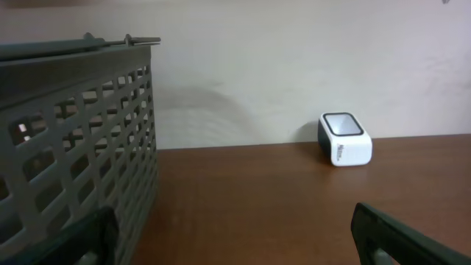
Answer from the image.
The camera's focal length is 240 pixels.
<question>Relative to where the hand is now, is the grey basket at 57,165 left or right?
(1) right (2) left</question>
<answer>(2) left</answer>
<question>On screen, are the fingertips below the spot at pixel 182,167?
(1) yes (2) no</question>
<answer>(1) yes</answer>
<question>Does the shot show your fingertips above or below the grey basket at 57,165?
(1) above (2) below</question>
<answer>(2) below</answer>
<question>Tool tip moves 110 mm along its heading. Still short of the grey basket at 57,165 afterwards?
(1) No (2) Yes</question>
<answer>(1) No</answer>
